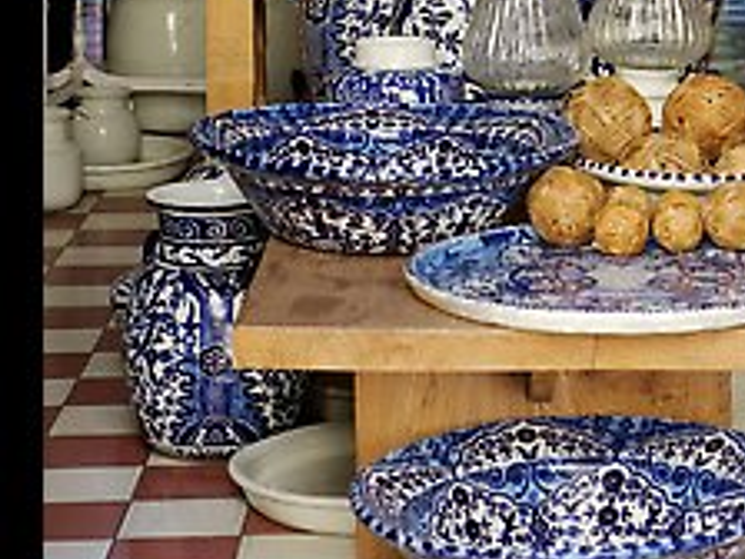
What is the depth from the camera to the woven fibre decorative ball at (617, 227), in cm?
412.1
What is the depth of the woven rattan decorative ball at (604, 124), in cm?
440.6
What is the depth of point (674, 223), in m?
4.137
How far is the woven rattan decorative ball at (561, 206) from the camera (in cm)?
416.0
